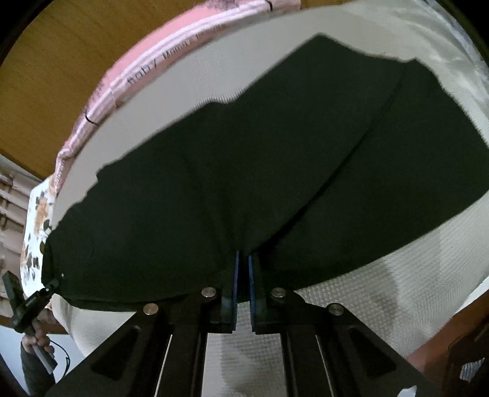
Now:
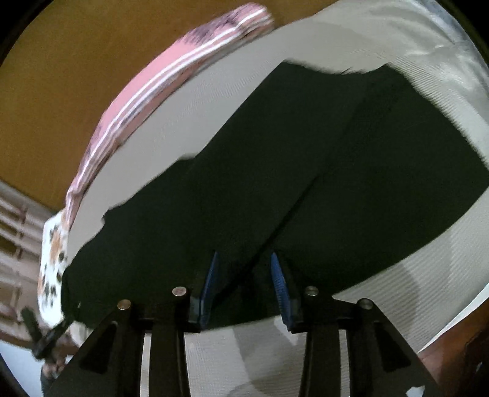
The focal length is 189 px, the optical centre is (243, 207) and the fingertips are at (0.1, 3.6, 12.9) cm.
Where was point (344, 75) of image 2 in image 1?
[376, 59]
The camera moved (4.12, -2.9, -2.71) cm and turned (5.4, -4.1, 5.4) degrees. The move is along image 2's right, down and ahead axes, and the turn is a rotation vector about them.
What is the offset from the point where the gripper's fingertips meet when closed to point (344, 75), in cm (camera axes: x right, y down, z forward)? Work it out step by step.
Same point in image 1: (376, 59)
Lens distortion: too large to triangulate
Estimated depth: about 16.6 cm
Right of the camera: about 12.6 cm
Down from the camera: about -16.4 cm
From the fingertips = (right, down, depth) - fingertips = (12.6, -16.4, 16.6) - (0.1, 3.6, 12.9) = (12.5, -20.0, 3.7) cm
Between the fingers? no
